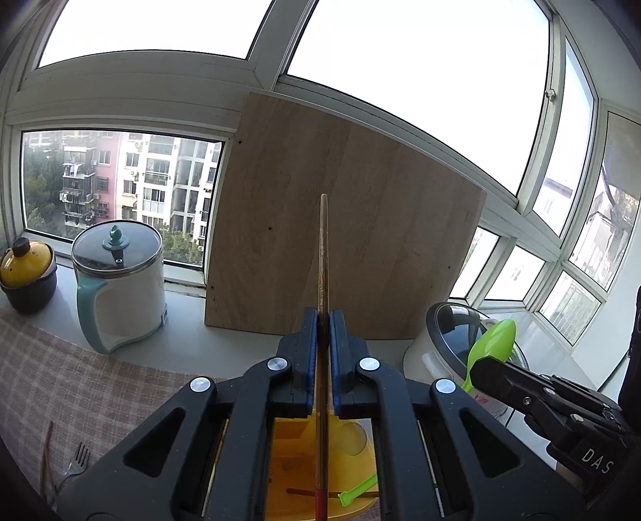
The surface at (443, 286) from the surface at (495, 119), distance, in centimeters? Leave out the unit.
52.9
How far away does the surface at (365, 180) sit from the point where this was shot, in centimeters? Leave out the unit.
39.9
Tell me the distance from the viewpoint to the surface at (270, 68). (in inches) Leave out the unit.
12.2
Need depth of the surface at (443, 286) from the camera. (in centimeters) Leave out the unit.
54.0
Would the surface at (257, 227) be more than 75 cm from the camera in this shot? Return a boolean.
False
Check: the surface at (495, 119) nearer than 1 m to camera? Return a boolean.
True
